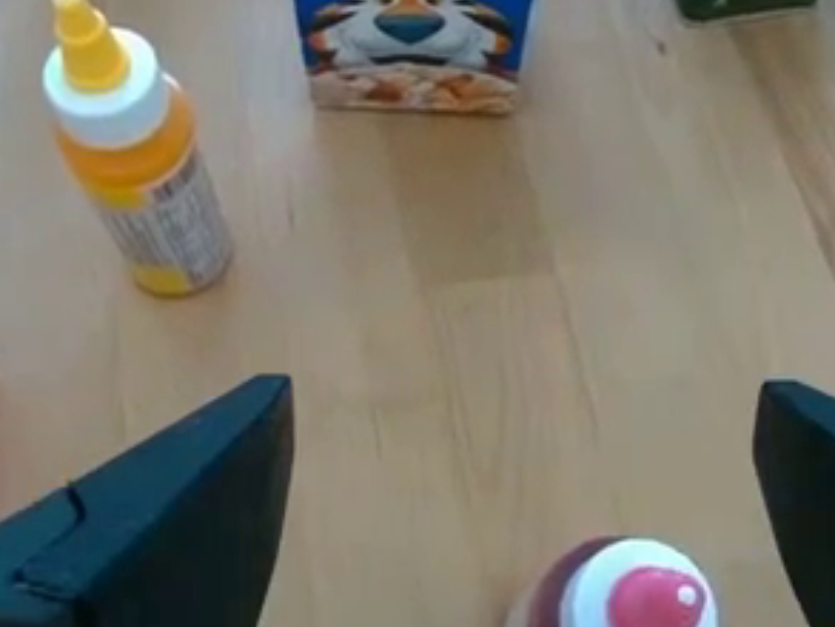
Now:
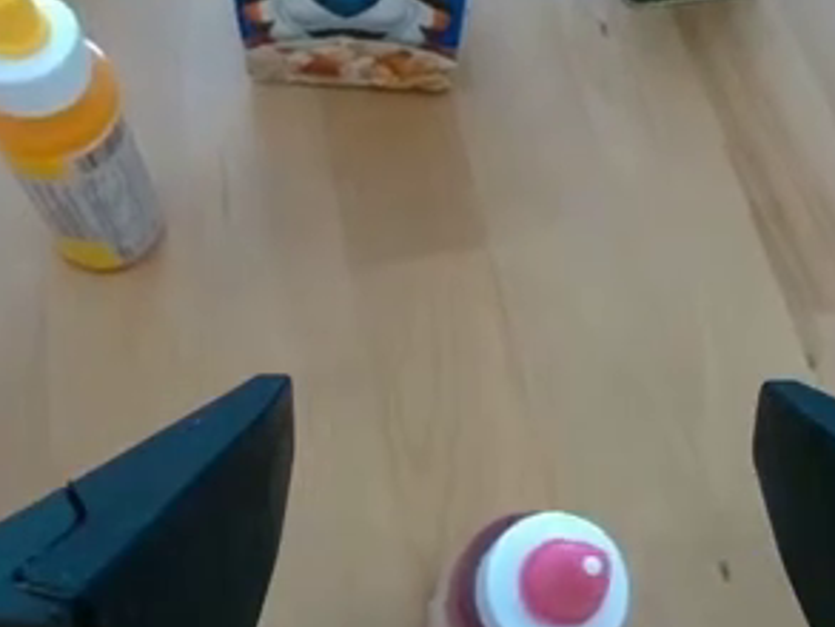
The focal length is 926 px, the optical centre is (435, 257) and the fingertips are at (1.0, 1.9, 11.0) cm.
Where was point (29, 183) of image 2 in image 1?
[106, 212]
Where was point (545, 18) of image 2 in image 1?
[603, 37]
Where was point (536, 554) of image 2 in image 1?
[625, 581]
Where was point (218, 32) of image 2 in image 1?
[282, 60]
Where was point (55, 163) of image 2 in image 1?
[132, 193]
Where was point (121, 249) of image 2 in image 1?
[191, 274]
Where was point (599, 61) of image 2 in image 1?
[658, 80]
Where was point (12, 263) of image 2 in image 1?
[88, 290]
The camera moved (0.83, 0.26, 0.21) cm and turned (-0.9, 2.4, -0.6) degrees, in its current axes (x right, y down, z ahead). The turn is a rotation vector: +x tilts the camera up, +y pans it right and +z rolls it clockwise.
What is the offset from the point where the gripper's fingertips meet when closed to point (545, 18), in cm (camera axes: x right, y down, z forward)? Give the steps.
Match in image 1: (603, 37)
Lens distortion: small
Without the rotation = (603, 37) rotated by (0.9, -2.4, 0.6) degrees = (566, 25)
Parallax in x = 566 − 545 = 21 px
Pixels from centre = 566 − 435 = 131 px
Depth = (focal length × move right − pixels from centre × move ahead) / parallax = (926 × 0.83 − 131 × 0.21) / 21 = (768.58 − 27.51) / 21 = 741.07 / 21 = 35.3 cm
Right of the camera = (x − centre x) × depth / focal length = (545 − 435) × 35.3 / 926 = 4.2 cm
Down from the camera = (y − centre y) × depth / focal length = (18 − 257) × 35.3 / 926 = -9.1 cm
From the fingertips = (right, down, depth) − fingertips = (4.2, -9.1, 35.3) − (1.0, 1.9, 11.0) = (3.2, -11.0, 24.3) cm
Is that point where the fingertips would close? no
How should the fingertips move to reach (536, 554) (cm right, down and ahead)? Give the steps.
Match in image 1: (625, 581)
Lens distortion: small
Without the rotation = (625, 581) rotated by (0.9, -2.4, 0.6) degrees = (581, 564)
Parallax in x = 581 − 536 = 45 px
Pixels from centre = 581 − 435 = 146 px
Depth = (focal length × move right − pixels from centre × move ahead) / parallax = (926 × 0.83 − 146 × 0.21) / 45 = (768.58 − 30.66) / 45 = 737.92 / 45 = 16.4 cm
Right of the camera = (x − centre x) × depth / focal length = (536 − 435) × 16.4 / 926 = 1.8 cm
Down from the camera = (y − centre y) × depth / focal length = (554 − 257) × 16.4 / 926 = 5.3 cm
From the fingertips = (right, down, depth) − fingertips = (1.8, 5.3, 16.4) − (1.0, 1.9, 11.0) = (0.8, 3.4, 5.4) cm
Is that point where the fingertips would close? no
